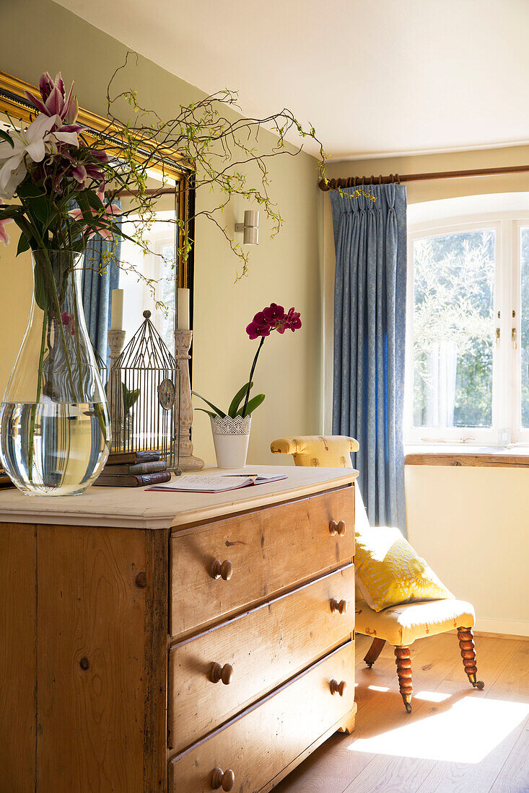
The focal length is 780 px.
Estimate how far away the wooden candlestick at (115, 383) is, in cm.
224.6
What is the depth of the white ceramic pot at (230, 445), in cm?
256.1
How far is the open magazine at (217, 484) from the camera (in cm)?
195.6
